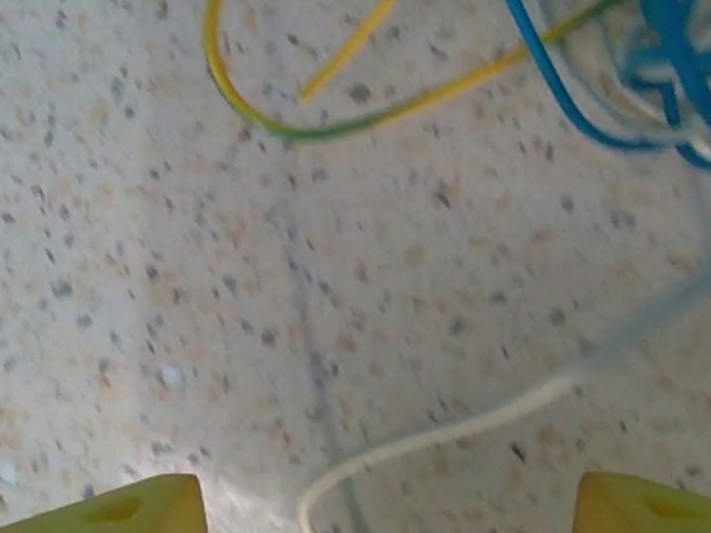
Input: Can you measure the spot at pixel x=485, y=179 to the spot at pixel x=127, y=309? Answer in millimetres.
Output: About 72 millimeters.
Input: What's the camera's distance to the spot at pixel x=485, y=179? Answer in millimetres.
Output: Roughly 121 millimeters from the viewpoint.
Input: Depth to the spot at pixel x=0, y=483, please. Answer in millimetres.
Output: That's 146 millimeters.
